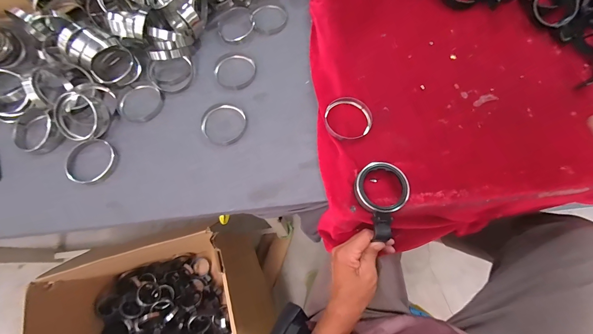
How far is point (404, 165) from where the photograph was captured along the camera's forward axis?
390mm

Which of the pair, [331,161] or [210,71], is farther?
[210,71]

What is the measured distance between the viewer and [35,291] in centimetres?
66.3

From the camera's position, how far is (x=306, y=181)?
15.79 inches

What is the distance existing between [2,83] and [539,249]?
988 millimetres

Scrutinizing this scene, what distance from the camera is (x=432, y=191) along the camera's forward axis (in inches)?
14.85

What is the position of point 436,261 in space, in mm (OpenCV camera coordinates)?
(537, 361, 1007)

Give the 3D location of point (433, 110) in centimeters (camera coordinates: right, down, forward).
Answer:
(21.8, -9.0, 41.9)

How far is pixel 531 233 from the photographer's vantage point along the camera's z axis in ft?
1.629

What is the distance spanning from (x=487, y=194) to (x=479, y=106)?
0.142m

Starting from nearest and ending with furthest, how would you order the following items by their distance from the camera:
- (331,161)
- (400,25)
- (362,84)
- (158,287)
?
1. (331,161)
2. (362,84)
3. (400,25)
4. (158,287)

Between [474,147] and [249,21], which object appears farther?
[249,21]

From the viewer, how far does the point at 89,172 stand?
0.406 m

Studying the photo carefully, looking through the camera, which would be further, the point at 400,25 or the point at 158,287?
the point at 158,287

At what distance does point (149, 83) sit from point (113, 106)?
0.067 meters

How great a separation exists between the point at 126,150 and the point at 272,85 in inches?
10.19

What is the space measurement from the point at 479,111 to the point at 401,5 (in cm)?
24.7

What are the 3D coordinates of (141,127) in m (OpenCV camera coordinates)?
(-0.255, -0.066, 0.434)

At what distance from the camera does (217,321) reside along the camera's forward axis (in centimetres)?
89.7

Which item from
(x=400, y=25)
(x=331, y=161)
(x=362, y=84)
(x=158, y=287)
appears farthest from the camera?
(x=158, y=287)

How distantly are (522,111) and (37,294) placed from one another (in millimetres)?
1124

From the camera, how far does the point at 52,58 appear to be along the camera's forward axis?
420mm

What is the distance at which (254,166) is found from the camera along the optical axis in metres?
0.415
